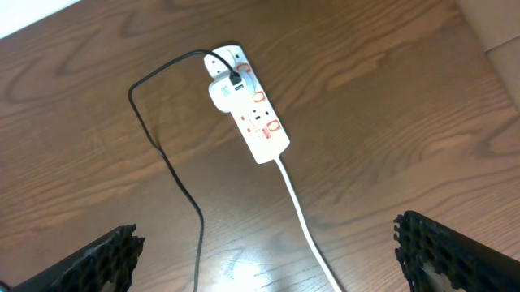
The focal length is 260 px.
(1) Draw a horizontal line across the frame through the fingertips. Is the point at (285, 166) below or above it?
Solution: Above.
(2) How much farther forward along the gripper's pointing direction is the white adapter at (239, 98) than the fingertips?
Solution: About 32.7 centimeters.
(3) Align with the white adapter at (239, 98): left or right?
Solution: Left.
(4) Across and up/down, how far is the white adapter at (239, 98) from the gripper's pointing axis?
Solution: Left: 3.0 centimeters, then down: 3.3 centimeters.
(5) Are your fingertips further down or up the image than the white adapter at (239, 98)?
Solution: Down.
